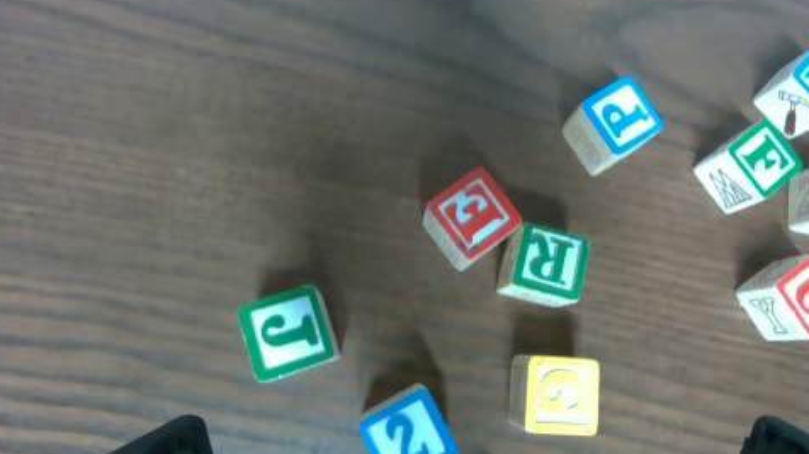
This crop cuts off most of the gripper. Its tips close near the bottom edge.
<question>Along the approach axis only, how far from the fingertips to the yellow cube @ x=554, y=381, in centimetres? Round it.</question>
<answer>Around 11 centimetres forward.</answer>
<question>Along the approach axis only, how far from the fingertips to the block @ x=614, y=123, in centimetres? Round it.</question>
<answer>Around 18 centimetres forward.</answer>
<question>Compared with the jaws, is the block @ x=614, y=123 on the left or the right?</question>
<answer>Right!</answer>
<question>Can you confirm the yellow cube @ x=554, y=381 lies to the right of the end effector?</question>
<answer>Yep</answer>
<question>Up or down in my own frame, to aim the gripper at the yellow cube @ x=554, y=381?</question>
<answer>You'd move down.</answer>
